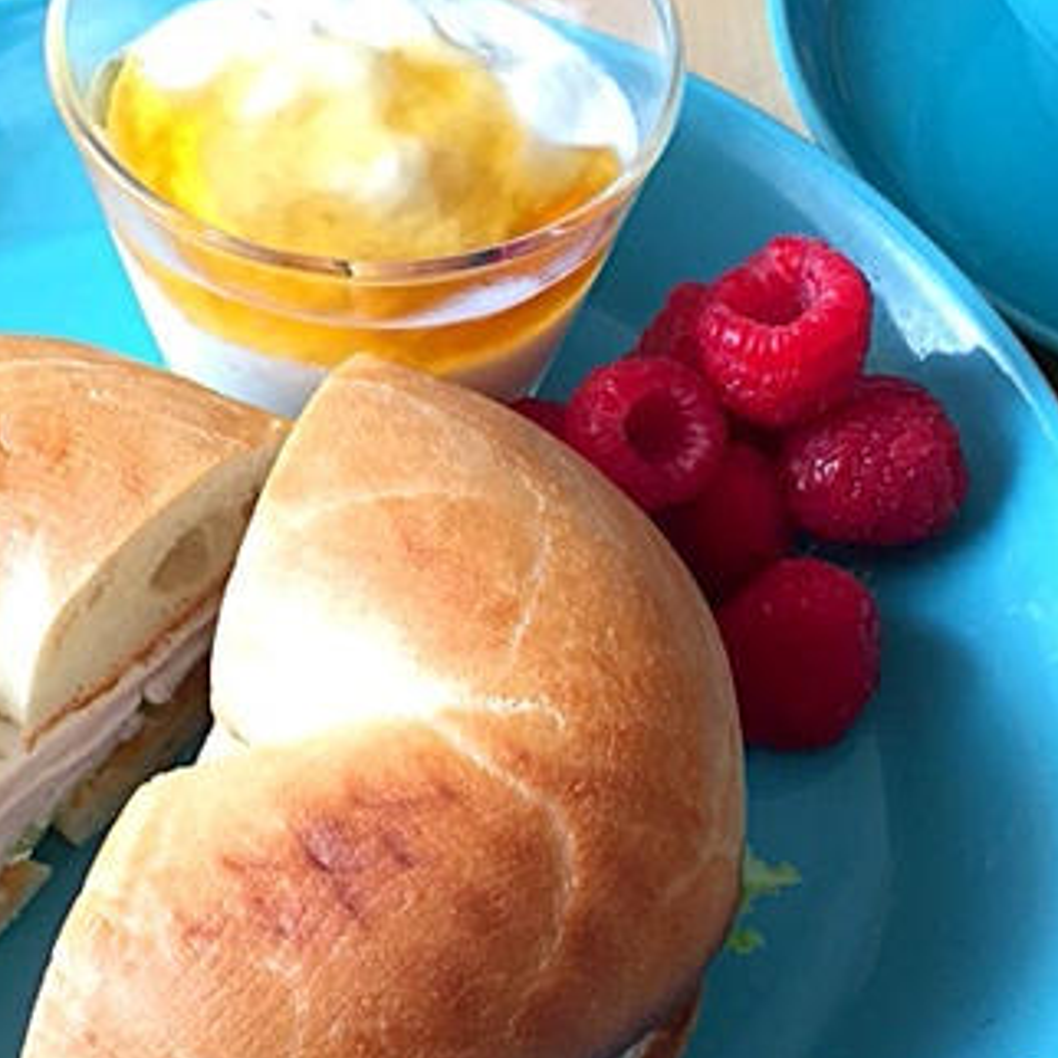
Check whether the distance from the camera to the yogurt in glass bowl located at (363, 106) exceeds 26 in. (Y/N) N
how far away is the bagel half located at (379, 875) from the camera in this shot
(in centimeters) It's roughly 39.1 cm from the lens.
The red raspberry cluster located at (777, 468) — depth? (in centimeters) About 46.0 cm.
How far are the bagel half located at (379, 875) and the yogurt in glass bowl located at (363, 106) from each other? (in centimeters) 10.7 cm
